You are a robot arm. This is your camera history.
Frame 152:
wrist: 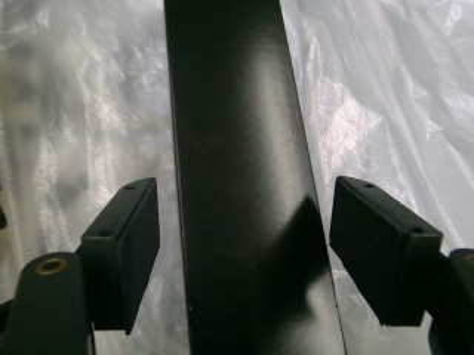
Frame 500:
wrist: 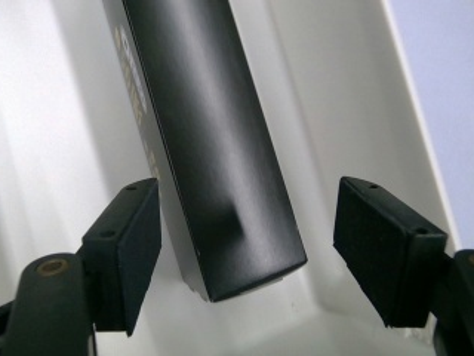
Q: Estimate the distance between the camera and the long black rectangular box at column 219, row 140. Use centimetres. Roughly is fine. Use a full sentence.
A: The range from the camera to the long black rectangular box at column 219, row 140 is 14 centimeters.
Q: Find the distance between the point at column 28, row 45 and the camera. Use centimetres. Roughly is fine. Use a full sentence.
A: The distance between the lens and the point at column 28, row 45 is 17 centimeters.
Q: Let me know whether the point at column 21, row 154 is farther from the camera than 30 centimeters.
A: no
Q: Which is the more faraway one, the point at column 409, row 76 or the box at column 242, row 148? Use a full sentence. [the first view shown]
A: Measured from the camera, the farther of the point at column 409, row 76 and the box at column 242, row 148 is the point at column 409, row 76.
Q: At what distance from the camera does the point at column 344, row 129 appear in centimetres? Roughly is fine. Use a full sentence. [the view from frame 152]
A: The photo places the point at column 344, row 129 at a depth of 16 centimeters.
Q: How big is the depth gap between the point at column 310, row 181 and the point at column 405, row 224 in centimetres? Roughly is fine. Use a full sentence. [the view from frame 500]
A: From the camera, the point at column 310, row 181 is more distant than the point at column 405, row 224 by 15 centimeters.
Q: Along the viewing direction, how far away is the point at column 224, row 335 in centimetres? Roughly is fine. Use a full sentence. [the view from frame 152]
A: The point at column 224, row 335 has a depth from the camera of 8 centimeters.
